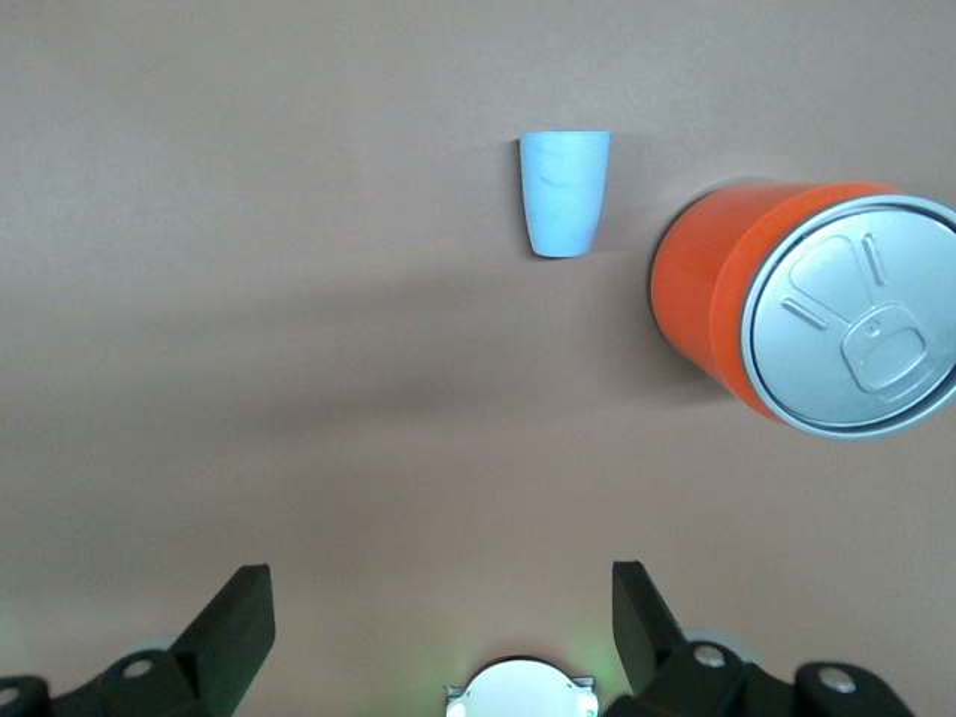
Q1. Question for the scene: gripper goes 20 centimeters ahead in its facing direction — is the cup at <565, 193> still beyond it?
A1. Yes.

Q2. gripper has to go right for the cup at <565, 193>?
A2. Yes.

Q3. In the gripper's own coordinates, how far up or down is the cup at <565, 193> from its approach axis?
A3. Up by 16.4 centimeters.

